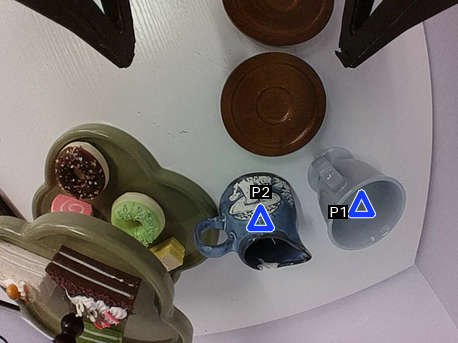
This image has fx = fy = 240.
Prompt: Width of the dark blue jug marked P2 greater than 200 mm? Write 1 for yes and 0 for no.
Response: 0

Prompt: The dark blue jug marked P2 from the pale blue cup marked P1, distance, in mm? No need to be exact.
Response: Around 114 mm.

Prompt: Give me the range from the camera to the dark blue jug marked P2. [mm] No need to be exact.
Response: Around 231 mm.

